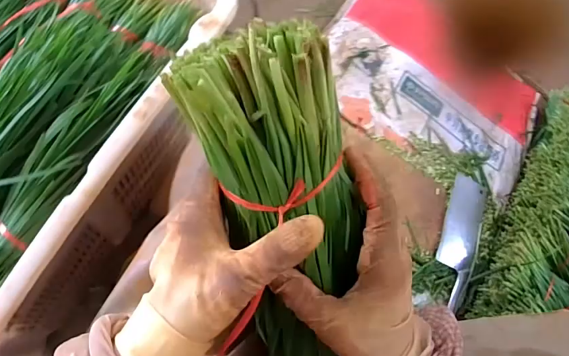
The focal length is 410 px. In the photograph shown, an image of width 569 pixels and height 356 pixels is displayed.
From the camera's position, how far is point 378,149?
0.856 metres

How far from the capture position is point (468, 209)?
841mm

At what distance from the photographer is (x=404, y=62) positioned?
0.940 m

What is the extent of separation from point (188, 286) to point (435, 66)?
3.056 ft

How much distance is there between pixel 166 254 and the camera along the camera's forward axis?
9.19 inches

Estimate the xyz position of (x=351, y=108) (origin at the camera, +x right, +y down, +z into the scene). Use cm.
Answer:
(14.6, -14.6, 87.2)

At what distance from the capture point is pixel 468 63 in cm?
99.0

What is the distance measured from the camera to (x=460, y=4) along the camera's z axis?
1.077 metres

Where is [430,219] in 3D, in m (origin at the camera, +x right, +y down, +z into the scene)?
(0.310, 0.081, 0.825)

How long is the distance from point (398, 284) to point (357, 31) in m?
0.815

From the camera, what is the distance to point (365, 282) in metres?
0.251

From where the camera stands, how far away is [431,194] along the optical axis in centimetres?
84.8

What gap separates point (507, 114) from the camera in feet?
3.086

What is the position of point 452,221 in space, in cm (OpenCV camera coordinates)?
(36.0, 8.5, 82.0)
